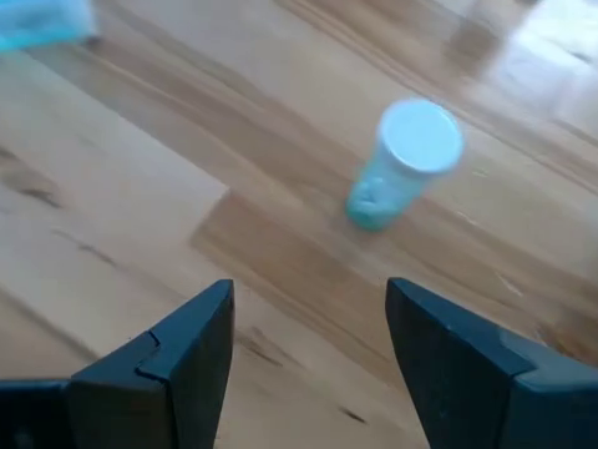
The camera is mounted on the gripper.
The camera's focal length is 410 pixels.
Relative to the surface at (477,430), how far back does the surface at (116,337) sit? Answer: About 8.8 centimetres.
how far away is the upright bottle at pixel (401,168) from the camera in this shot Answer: About 12.8 centimetres.
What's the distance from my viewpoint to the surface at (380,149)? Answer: About 13.2 centimetres.
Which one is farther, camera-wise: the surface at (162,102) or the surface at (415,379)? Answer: The surface at (162,102).
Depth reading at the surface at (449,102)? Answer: About 21.0 centimetres.
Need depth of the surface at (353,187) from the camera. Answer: About 18.8 centimetres.
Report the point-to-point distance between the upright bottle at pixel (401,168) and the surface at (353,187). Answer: About 6.0 centimetres.
